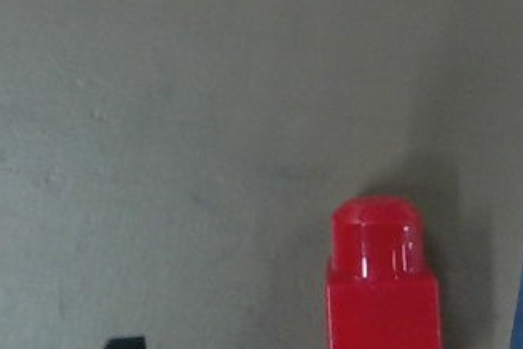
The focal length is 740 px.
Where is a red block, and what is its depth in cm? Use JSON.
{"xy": [383, 329], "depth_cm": 20.3}
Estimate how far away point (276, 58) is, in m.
0.23
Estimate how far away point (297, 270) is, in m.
0.24
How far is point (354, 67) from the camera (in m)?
0.23
